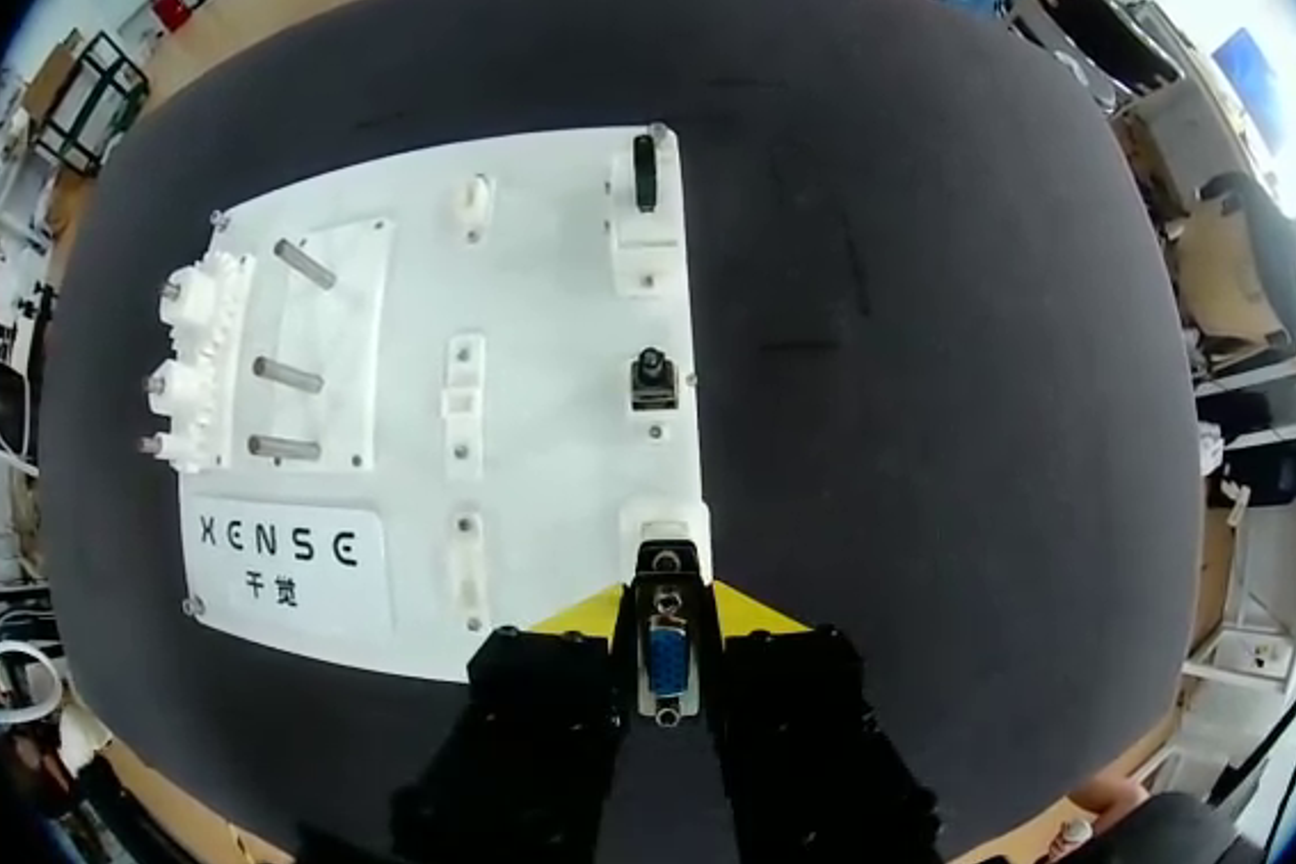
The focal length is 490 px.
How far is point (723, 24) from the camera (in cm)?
23.5
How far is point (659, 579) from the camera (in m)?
0.10
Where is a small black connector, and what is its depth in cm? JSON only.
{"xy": [652, 378], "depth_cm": 16.8}
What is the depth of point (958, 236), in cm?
23.0
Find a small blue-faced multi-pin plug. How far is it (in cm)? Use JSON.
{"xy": [666, 657], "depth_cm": 9.7}
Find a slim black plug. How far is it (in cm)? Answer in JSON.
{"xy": [643, 170], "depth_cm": 15.7}
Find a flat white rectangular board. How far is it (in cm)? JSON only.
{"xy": [556, 270], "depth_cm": 19.3}
